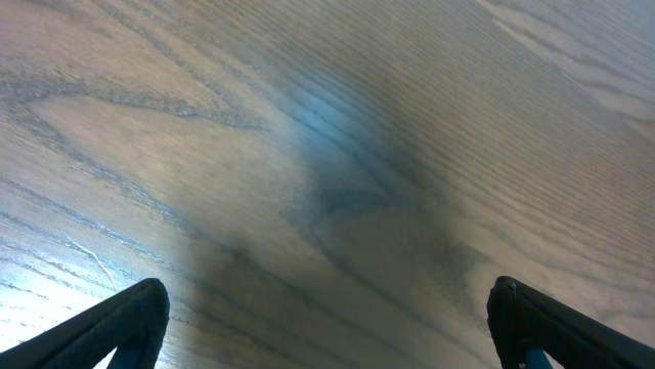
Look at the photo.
Prompt: In this image, which is closer: point 374,117 or point 43,88?
Response: point 43,88

Prompt: Estimate depth: point 80,29. Report lengths in inches. Leave out the unit.
Response: 6.2

Prompt: What depth would a depth sensor at the camera report for point 70,272? Report lengths in inches. Leave out the unit.
Response: 5.4

